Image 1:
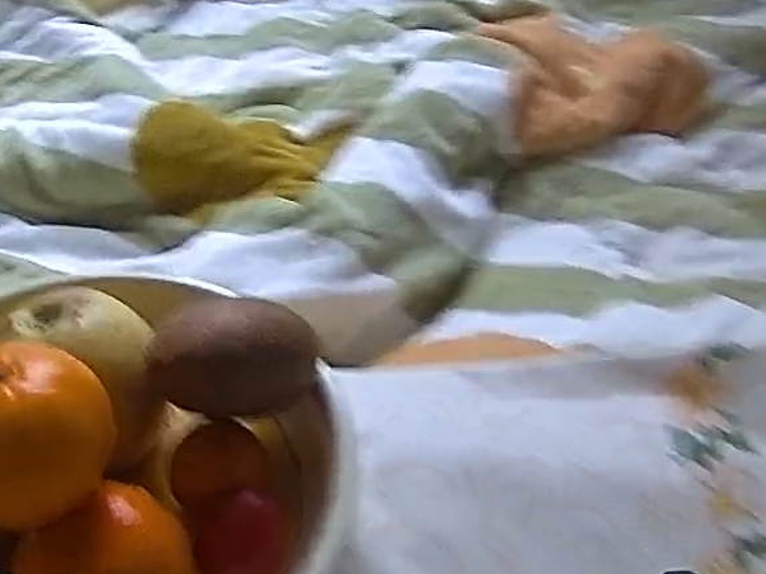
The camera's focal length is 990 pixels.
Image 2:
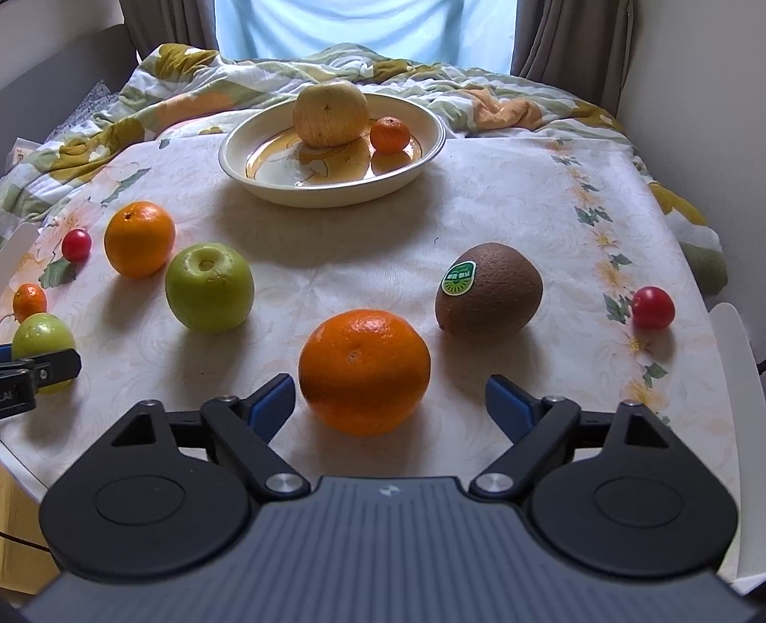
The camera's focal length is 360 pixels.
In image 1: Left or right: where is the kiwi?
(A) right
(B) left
B
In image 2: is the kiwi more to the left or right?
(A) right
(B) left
A
